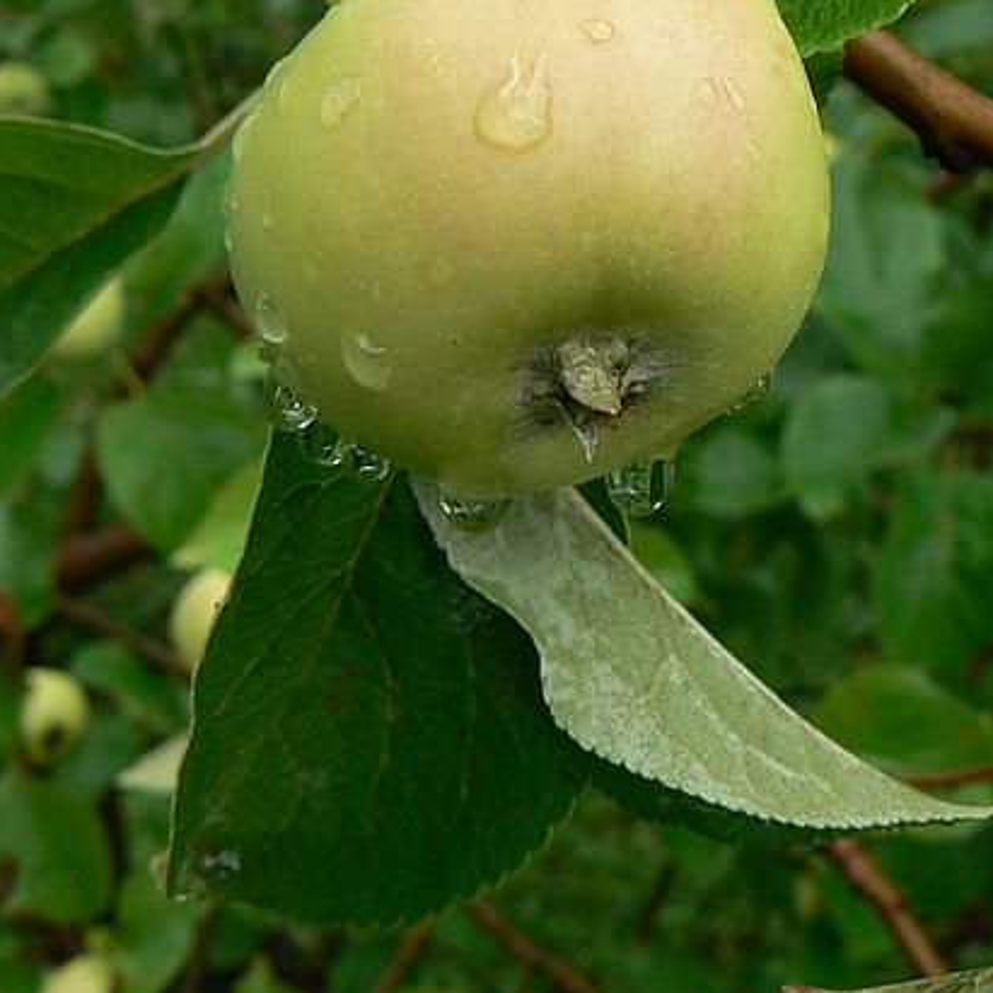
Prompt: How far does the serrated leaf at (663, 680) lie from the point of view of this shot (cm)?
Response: 28.2 centimeters

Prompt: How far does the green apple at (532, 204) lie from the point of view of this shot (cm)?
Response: 24.8 centimeters

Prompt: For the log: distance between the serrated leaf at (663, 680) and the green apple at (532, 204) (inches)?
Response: 2.5 inches

